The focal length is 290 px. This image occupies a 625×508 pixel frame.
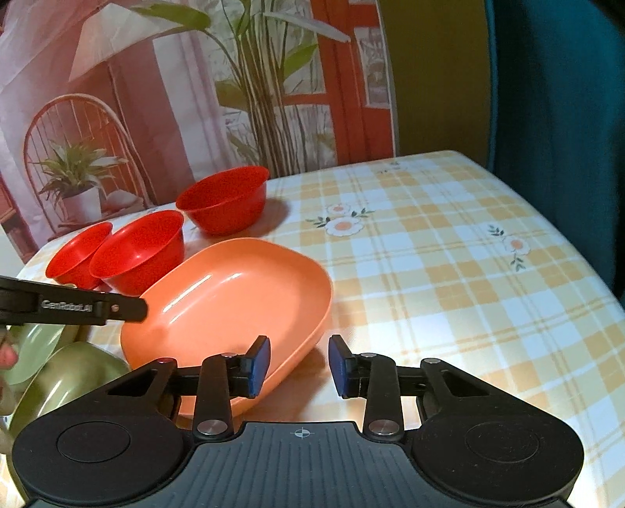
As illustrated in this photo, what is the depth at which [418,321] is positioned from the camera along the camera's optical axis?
19.3cm

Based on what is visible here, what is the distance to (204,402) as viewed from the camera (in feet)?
0.214

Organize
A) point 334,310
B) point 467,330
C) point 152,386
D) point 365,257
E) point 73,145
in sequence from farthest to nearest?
point 73,145
point 365,257
point 334,310
point 467,330
point 152,386

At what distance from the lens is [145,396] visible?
0.063 m

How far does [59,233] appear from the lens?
0.652m

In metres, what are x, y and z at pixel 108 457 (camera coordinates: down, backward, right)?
(0.036, -0.039, -0.037)

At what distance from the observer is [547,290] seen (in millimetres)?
177

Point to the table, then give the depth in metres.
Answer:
(449, 274), 0.219 metres

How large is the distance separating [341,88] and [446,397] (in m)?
0.501

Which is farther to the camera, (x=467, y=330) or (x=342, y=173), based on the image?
(x=342, y=173)

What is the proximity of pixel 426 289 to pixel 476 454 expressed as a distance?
7.26 inches

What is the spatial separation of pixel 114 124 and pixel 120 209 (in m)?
0.215

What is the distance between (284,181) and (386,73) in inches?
10.49

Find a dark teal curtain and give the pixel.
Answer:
(566,117)

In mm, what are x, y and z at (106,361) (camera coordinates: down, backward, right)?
(64, -173, -141)

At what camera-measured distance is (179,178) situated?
55.7cm

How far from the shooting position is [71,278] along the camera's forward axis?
275 millimetres

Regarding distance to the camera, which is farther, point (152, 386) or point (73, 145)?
point (73, 145)

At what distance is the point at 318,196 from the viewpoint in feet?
1.212
